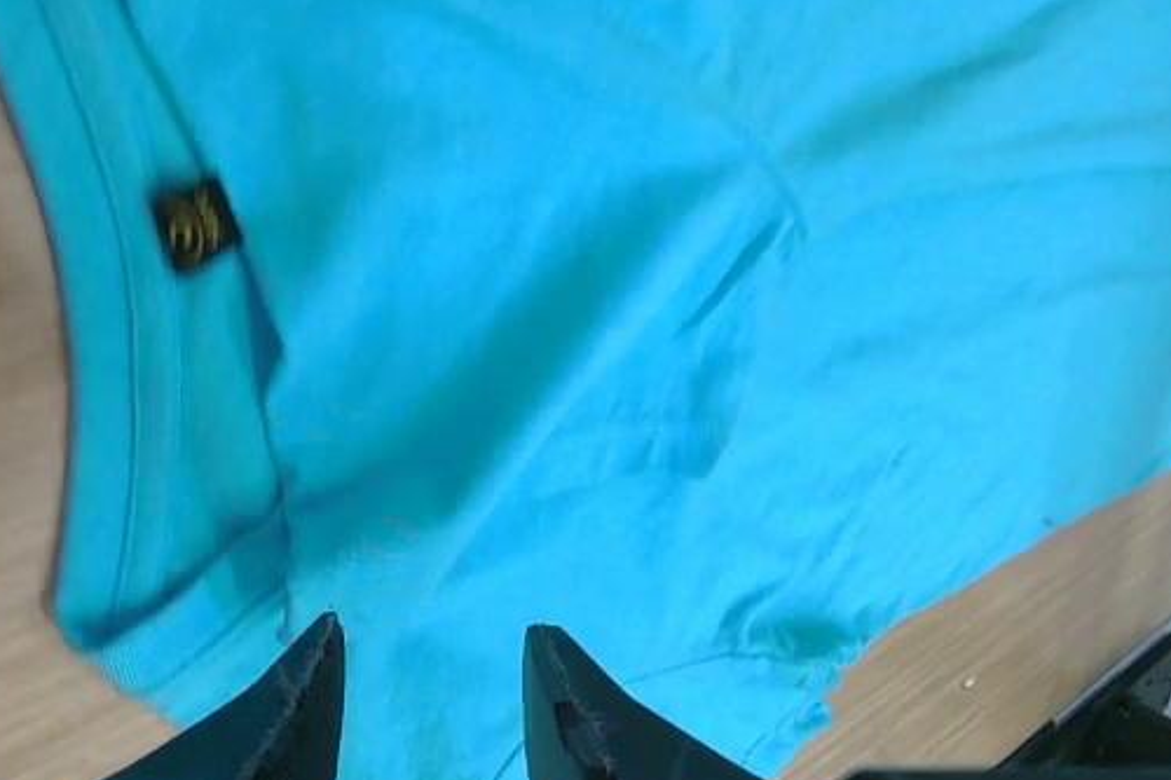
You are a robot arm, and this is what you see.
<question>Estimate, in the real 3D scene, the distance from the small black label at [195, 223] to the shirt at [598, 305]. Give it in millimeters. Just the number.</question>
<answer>111</answer>
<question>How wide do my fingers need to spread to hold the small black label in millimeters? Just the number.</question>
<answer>17</answer>
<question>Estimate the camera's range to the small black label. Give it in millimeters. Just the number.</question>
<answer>191</answer>
